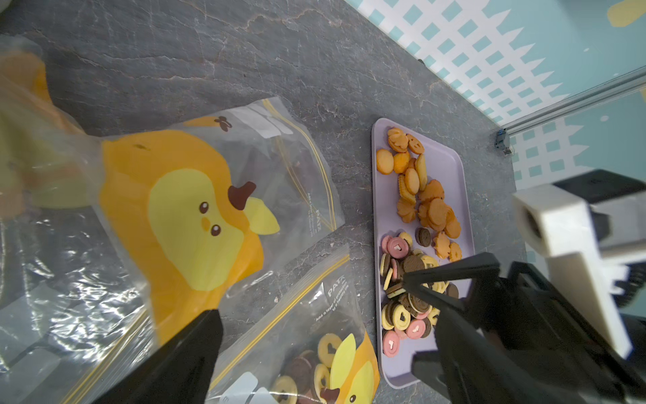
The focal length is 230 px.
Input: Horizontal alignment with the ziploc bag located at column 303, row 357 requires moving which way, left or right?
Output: left
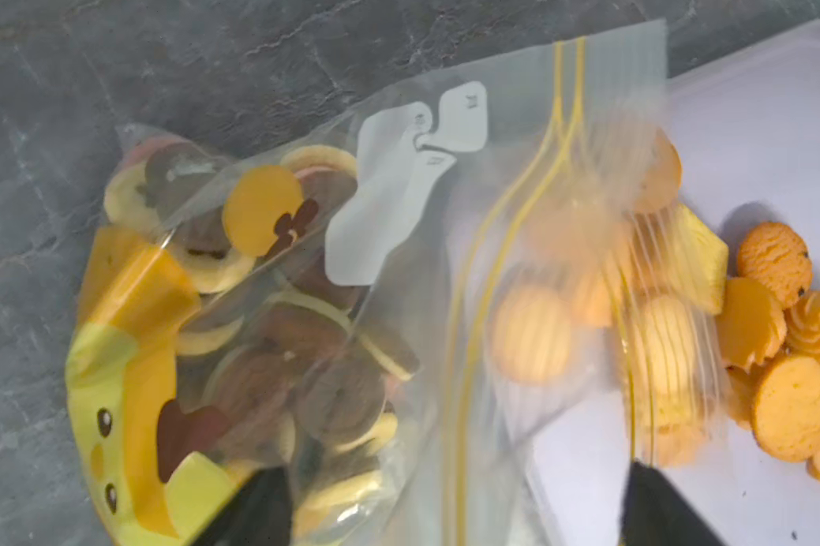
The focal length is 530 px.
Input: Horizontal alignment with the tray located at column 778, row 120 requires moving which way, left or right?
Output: right
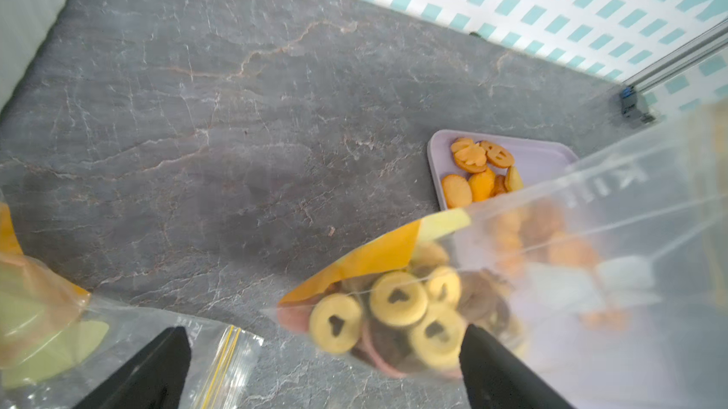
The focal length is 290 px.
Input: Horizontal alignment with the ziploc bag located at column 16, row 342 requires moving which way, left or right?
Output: left
